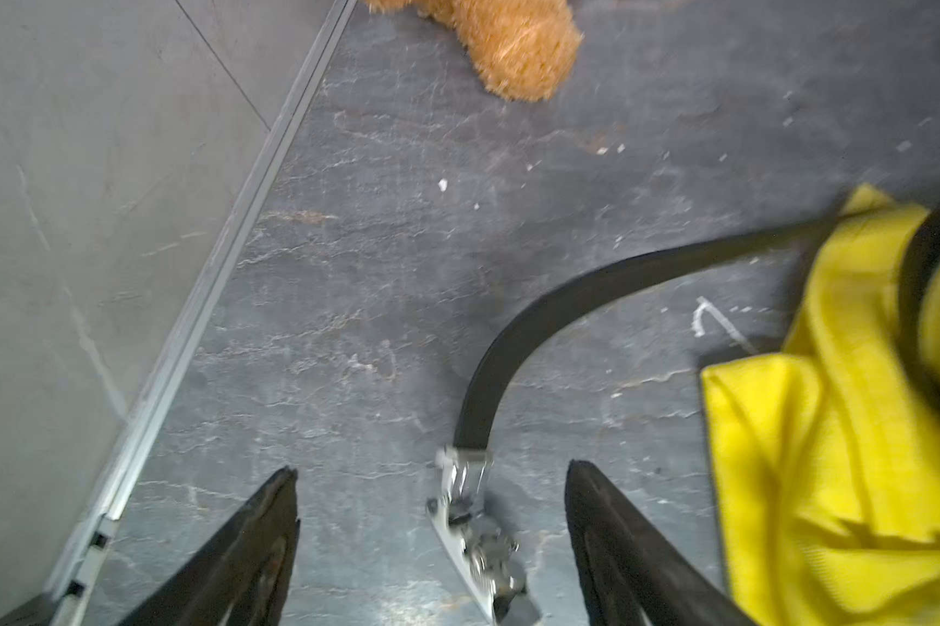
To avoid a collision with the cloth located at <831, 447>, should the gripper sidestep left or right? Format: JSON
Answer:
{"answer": "left"}
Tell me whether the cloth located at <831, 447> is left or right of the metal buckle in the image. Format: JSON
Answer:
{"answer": "right"}
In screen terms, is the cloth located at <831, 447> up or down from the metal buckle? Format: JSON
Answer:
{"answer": "up"}
